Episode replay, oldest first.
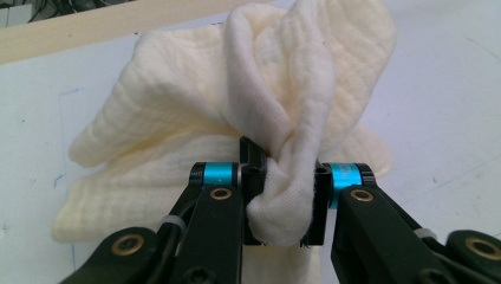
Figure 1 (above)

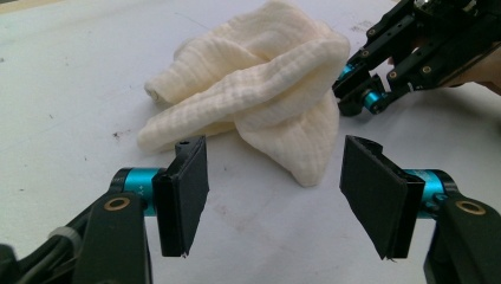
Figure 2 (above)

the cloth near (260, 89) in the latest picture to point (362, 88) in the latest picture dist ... 110 millimeters
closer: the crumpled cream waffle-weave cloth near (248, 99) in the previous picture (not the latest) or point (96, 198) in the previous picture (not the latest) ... the crumpled cream waffle-weave cloth near (248, 99) in the previous picture (not the latest)
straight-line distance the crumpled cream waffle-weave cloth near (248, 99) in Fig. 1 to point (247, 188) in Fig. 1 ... 34 millimeters
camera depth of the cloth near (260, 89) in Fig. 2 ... 159 millimeters
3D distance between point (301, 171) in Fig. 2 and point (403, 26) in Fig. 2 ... 156 millimeters
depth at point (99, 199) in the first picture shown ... 119 millimeters
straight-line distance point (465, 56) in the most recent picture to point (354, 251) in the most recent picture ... 162 millimeters
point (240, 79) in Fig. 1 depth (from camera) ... 103 millimeters
